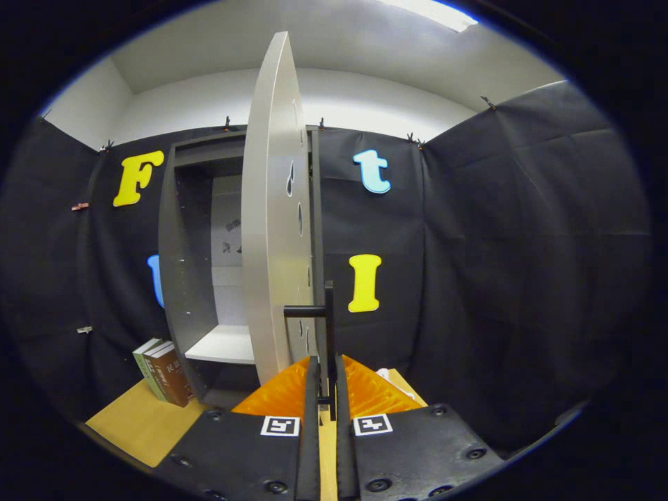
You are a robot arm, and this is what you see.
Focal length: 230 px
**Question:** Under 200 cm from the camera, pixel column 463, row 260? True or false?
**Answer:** True.

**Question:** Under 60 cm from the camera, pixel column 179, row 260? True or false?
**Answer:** True.

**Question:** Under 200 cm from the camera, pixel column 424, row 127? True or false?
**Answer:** True.

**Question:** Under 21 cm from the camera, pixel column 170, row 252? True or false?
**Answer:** False.

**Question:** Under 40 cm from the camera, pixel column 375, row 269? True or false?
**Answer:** False.

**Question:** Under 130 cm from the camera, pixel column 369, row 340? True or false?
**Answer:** True.

